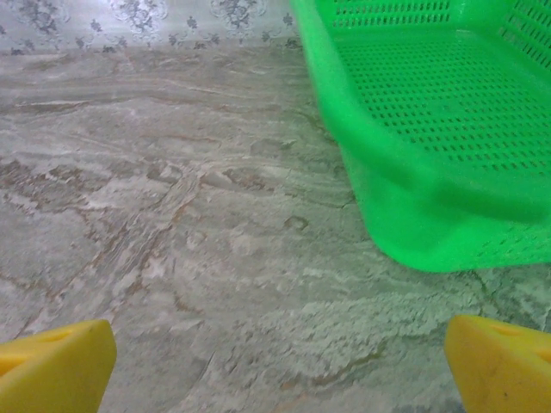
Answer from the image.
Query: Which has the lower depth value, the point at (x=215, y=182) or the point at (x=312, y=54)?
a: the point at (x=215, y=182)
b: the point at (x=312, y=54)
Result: b
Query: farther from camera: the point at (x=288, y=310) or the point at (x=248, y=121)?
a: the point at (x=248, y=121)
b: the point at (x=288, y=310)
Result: a
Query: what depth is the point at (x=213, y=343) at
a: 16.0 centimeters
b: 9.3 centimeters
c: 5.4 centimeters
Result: a
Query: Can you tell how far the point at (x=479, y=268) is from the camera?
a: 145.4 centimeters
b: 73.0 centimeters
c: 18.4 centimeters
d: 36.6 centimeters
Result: c
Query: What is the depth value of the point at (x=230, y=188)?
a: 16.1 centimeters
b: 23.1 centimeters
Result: b
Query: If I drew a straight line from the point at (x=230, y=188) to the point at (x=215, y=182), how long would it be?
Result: 1.2 centimeters.
